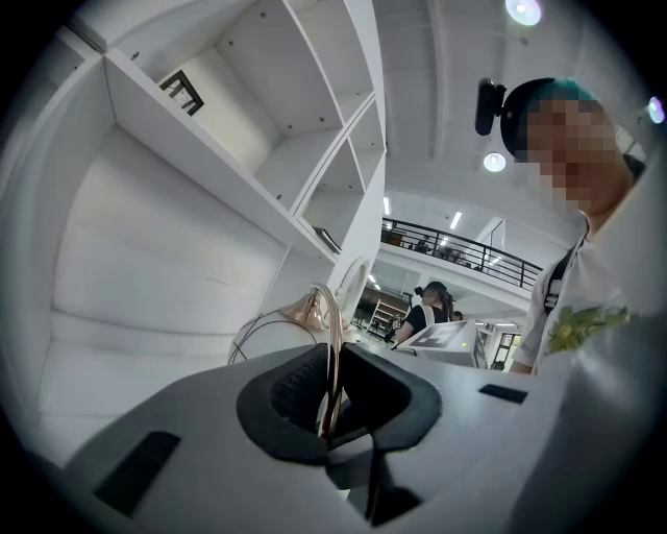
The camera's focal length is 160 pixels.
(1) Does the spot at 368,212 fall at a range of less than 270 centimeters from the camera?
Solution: Yes.
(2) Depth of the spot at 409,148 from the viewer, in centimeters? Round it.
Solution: Roughly 379 centimeters.
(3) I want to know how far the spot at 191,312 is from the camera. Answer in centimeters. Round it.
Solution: Looks like 38 centimeters.
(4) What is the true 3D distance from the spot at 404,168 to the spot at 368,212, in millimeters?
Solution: It's about 4201 millimeters.
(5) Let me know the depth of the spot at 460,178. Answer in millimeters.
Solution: The depth is 3470 millimeters.
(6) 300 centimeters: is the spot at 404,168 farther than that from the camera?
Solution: Yes.
